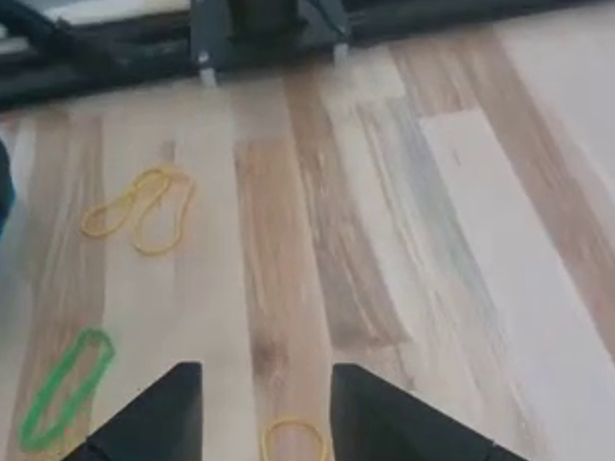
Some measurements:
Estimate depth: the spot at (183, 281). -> approx. 39.1cm
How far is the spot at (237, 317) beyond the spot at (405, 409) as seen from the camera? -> approx. 28.2cm
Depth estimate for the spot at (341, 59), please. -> approx. 54.2cm
